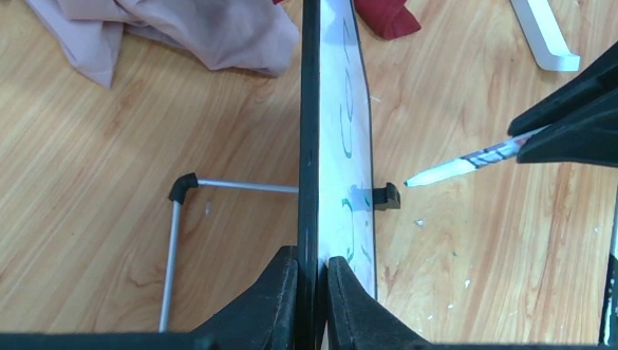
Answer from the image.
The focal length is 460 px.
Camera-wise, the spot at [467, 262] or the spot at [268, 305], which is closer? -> The spot at [268, 305].
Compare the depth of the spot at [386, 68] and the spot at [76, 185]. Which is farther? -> The spot at [386, 68].
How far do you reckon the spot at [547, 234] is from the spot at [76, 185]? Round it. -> 40 cm.
